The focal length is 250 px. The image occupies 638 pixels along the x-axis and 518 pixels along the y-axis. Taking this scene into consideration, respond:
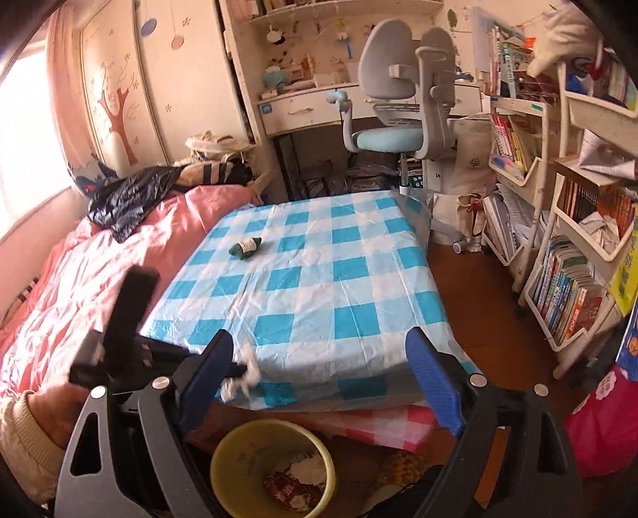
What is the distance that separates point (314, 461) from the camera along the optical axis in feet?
1.40

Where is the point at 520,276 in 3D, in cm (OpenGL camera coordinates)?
(72.4, -3.2, -66.1)

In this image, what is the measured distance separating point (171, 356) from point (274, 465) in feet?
1.55

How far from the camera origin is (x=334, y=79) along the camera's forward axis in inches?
42.66

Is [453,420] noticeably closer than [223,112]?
Yes

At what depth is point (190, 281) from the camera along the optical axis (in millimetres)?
453

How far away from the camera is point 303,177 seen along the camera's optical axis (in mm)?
1649

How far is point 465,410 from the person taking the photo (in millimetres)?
60

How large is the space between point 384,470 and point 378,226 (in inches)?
21.38

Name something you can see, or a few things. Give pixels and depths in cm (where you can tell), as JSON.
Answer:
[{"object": "shelving", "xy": [558, 239]}, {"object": "desk", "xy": [319, 287], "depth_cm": 37.0}, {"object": "waste bin", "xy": [223, 466], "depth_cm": 31.1}, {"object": "bed", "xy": [80, 279]}, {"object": "office chair", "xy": [395, 116], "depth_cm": 69.4}]

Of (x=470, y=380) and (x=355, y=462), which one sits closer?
(x=470, y=380)

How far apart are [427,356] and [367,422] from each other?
0.35 m

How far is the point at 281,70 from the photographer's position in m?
1.12

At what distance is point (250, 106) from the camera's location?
1.00 metres

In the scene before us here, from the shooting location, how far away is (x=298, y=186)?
1560mm

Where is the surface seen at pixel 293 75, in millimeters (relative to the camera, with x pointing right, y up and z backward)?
(-162, 1205, -1188)

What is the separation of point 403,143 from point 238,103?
894mm

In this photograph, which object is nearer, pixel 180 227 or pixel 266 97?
pixel 180 227
